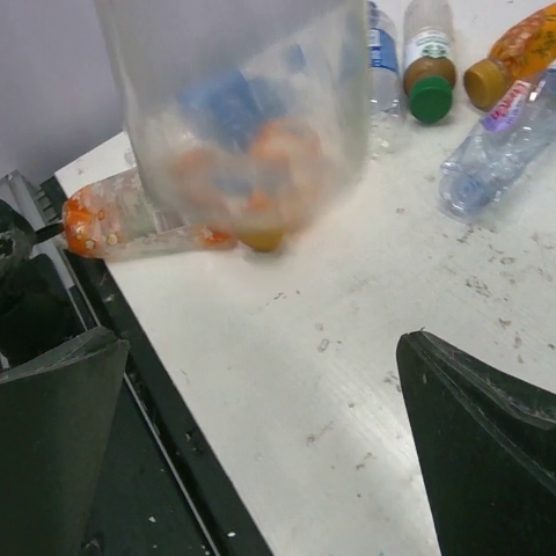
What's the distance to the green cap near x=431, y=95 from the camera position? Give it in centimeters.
46.8 cm
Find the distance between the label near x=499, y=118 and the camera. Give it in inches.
17.2 in
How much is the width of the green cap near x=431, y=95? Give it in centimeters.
3.9 cm
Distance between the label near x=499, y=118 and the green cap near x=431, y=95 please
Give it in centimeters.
6.6 cm
